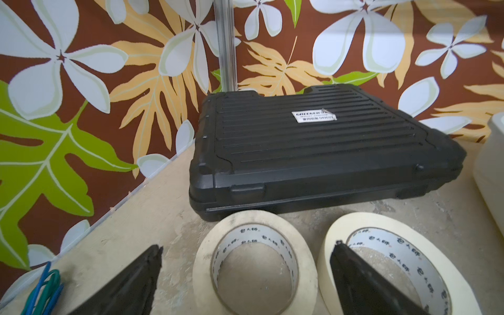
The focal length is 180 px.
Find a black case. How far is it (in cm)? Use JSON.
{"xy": [270, 163], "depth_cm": 21.1}
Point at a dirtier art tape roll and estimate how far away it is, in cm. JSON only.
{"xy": [251, 225], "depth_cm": 19.6}
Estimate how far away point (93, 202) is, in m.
0.276
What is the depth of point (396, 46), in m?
0.371
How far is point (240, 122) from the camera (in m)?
0.288
